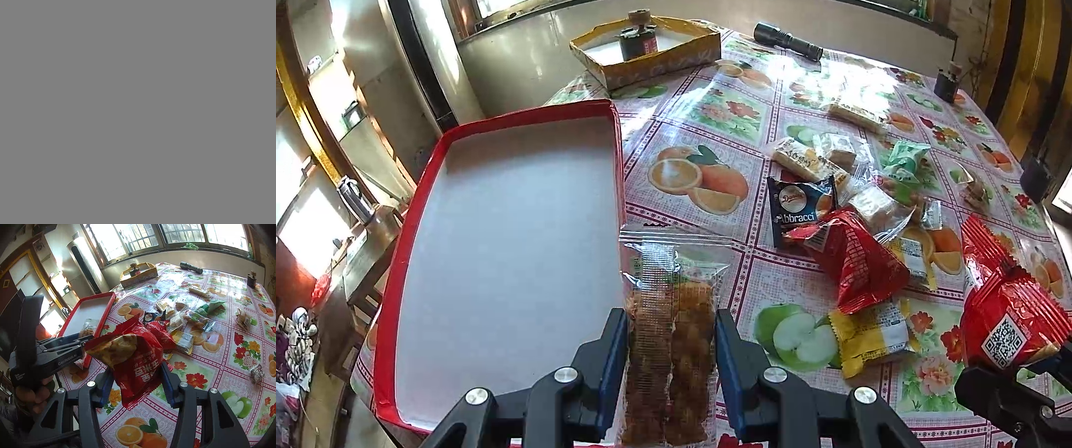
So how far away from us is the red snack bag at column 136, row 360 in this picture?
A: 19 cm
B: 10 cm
B
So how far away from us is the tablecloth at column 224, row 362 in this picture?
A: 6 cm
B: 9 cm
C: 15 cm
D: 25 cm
C
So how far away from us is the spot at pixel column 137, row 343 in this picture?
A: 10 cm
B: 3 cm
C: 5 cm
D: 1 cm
A
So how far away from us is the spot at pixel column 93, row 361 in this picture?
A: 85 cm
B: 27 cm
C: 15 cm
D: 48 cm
B
